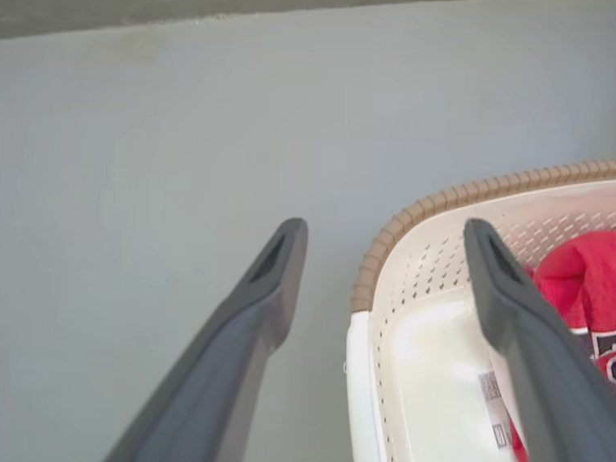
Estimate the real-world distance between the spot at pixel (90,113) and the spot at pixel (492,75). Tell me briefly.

Approximately 43.4 cm.

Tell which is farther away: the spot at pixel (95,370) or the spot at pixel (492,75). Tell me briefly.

The spot at pixel (492,75), I'd say.

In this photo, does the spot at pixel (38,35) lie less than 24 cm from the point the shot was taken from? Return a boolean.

false

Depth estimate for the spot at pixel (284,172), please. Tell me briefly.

About 39.1 cm.

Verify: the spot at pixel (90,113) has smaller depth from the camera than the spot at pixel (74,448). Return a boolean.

false

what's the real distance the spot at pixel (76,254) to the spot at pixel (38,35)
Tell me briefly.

Somewhere around 26.0 cm.

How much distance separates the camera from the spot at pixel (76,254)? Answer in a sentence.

It's 37.0 cm away.

